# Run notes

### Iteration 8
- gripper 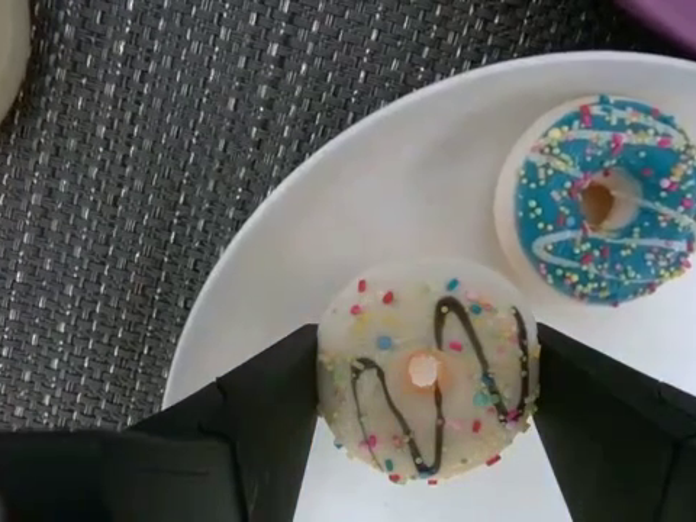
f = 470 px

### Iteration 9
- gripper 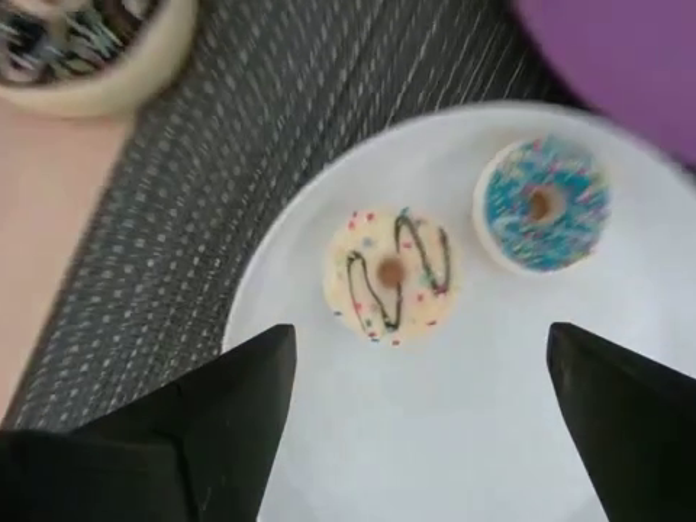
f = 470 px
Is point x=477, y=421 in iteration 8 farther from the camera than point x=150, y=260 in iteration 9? No.
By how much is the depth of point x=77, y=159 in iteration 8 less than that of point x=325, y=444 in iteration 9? 5.8 cm.

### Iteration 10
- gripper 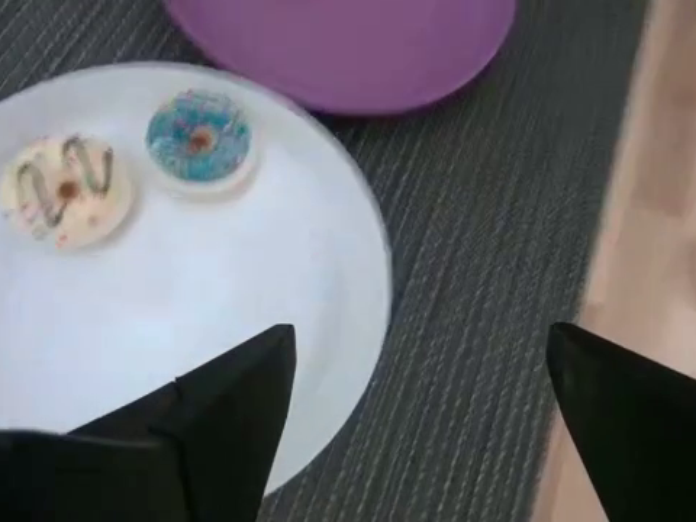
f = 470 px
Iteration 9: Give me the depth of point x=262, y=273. 15.9 cm.
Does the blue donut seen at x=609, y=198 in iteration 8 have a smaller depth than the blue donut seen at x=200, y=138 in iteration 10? Yes.

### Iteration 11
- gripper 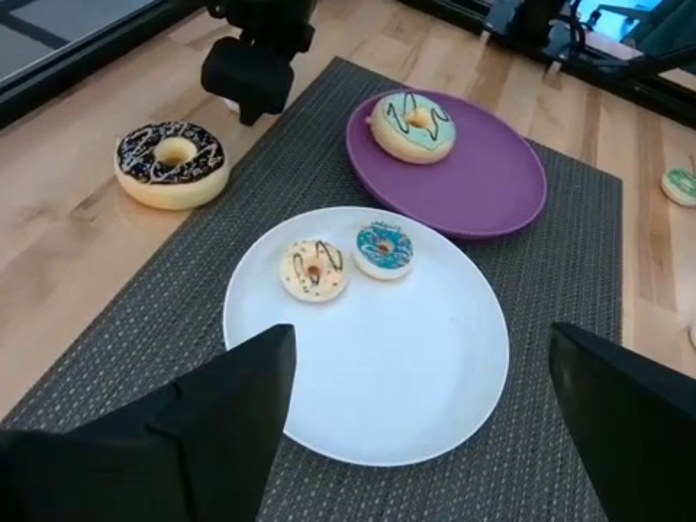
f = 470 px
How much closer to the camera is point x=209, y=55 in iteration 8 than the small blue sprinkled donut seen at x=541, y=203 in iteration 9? 4.1 cm.

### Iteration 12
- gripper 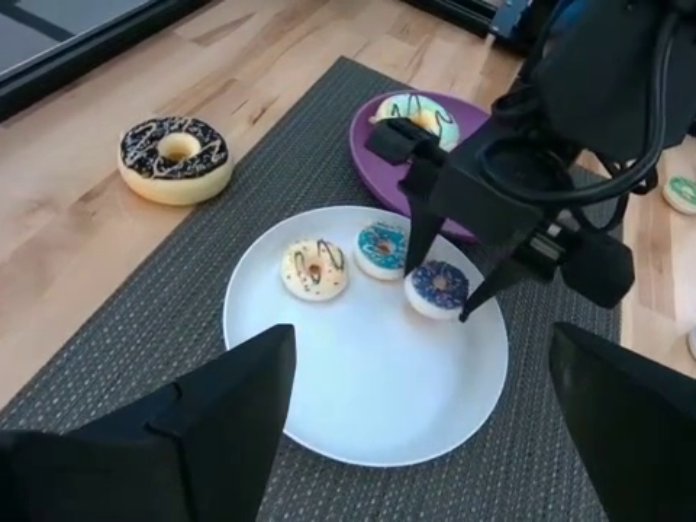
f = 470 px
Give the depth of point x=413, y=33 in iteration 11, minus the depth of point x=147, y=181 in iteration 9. 44.2 cm.

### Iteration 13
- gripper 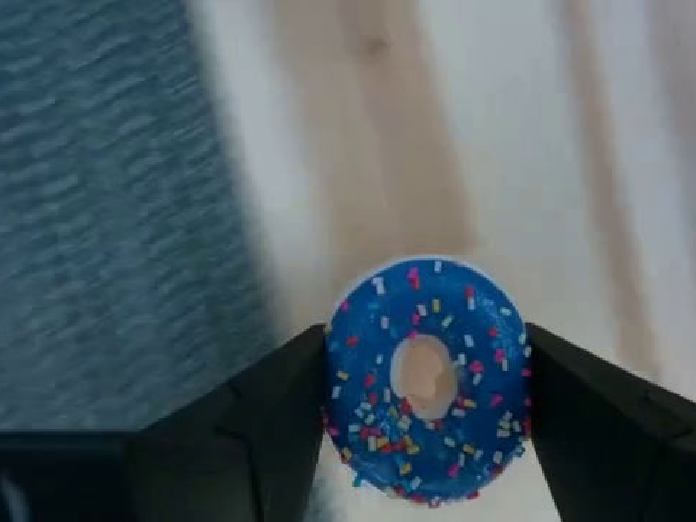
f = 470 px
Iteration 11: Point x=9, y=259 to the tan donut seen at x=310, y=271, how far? 19.6 cm.
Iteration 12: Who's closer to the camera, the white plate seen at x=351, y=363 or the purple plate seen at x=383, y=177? The white plate.
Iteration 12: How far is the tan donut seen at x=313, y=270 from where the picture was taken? 33.6 cm.
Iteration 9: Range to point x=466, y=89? 17.6 cm.
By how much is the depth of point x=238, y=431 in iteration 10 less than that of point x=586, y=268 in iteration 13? 4.4 cm.
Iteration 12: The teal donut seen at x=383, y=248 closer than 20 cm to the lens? No.
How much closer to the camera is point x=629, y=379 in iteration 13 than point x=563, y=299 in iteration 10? 17.7 cm.
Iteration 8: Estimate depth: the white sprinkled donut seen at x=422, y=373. 8.8 cm.
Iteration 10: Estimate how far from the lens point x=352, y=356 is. 20.8 cm.
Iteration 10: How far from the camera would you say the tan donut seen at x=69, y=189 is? 20.6 cm.
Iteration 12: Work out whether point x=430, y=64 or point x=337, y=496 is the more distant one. Point x=430, y=64.
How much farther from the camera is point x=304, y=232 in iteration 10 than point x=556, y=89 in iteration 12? 4.4 cm.
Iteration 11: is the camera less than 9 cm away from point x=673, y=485 Yes.
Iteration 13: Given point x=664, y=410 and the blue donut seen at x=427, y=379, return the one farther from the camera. The blue donut seen at x=427, y=379.
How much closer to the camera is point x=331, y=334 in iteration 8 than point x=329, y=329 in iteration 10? 12.4 cm.
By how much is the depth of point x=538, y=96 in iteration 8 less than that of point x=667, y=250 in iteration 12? 36.9 cm.
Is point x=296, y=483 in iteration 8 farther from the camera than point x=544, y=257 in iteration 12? No.
